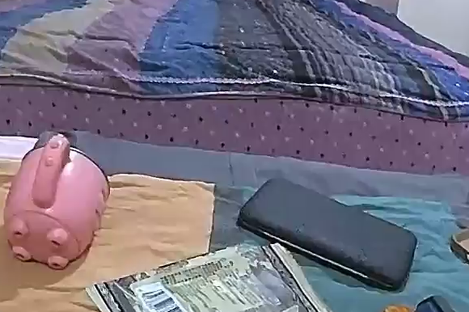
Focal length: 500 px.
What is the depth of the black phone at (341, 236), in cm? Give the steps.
True size ≈ 15.5 cm
Opposite edges: (251, 195), (411, 269)
Size in pixels = sqrt((411 - 251)^2 + (269 - 195)^2) = 176 px
Depth = focal length * true size / size in pixels = 500 * 15.5 / 176 = 44.0 cm
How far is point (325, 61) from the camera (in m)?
1.04
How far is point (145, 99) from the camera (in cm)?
96.3
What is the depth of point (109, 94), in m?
0.96
